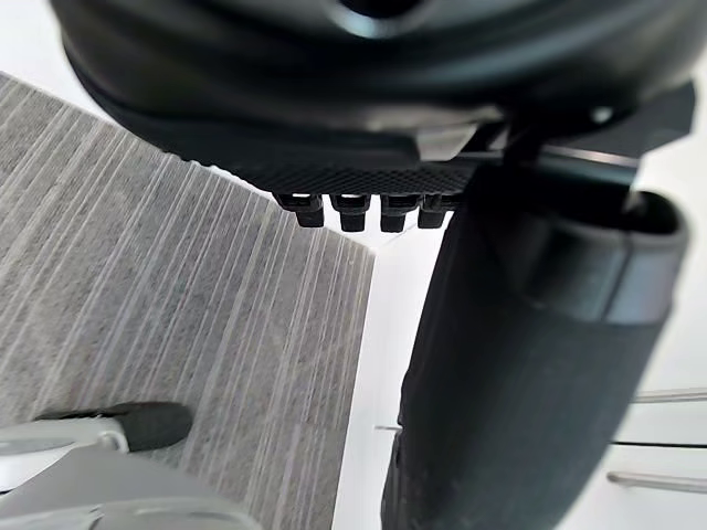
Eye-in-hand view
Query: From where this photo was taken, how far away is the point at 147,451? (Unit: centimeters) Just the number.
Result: 48.9
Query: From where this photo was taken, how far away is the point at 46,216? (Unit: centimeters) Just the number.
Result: 50.6
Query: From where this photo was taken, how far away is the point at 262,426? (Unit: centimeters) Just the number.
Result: 58.3
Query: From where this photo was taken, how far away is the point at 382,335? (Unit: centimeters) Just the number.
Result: 67.7
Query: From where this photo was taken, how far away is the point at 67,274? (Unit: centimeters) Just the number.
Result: 50.0
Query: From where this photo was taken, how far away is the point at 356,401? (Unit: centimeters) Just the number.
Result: 67.5
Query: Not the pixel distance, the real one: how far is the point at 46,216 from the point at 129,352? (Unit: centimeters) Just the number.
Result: 24.7
